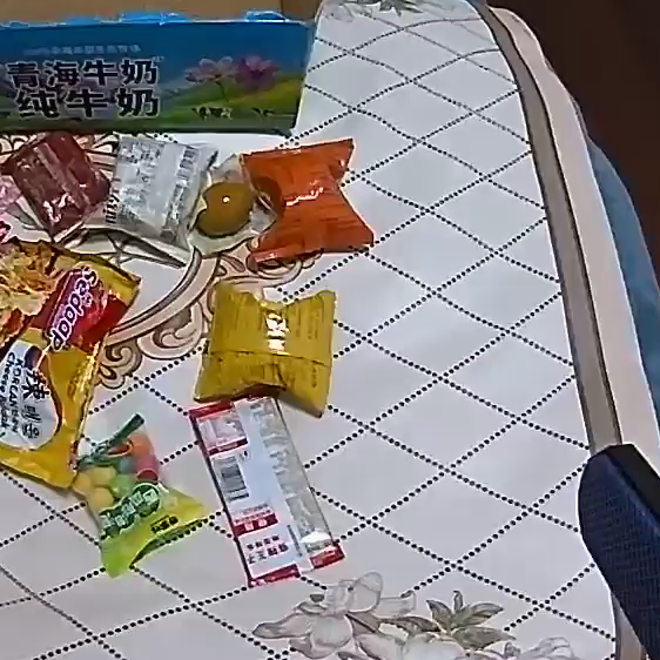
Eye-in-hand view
If the green candy bag at <136, 497> swapped spots with whatever lies at the centre of the frame, would the centre item head left or right?
A: right
B: left
=> B
Of the right or left border of the picture, which does the big noodle bag at <36, 356> sit away from?
A: right
B: left
=> A
Which side of centre would the empty open cardboard box at <95, 80> appear on in a copy of this photo wrongly mirrored left-to-right twice, right or left?
A: right
B: left
=> B
